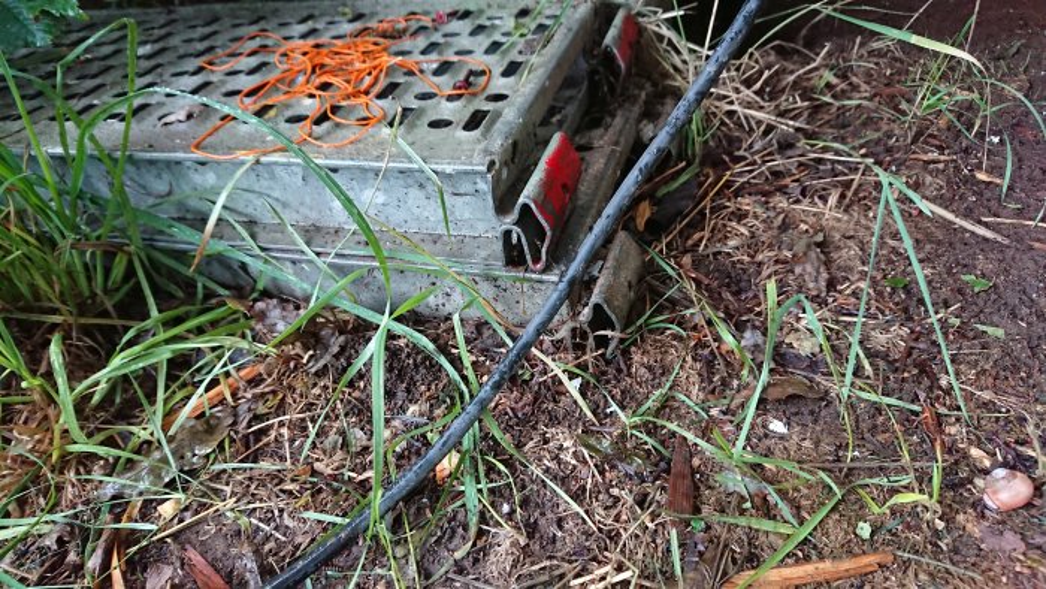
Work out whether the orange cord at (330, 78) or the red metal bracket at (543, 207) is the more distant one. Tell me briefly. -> the orange cord
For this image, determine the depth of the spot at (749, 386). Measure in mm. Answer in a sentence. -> I'd say 878mm.
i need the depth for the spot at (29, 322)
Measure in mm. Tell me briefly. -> About 989mm from the camera.
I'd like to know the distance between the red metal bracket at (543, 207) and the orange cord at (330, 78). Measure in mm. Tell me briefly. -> Close to 301mm.
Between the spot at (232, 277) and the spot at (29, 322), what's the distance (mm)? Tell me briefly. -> 186mm
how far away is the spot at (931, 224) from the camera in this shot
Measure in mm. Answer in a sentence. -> It's roughly 963mm from the lens.
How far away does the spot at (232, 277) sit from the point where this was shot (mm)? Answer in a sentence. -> It's roughly 1041mm from the lens.
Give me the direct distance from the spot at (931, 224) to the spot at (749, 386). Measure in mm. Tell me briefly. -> 243mm
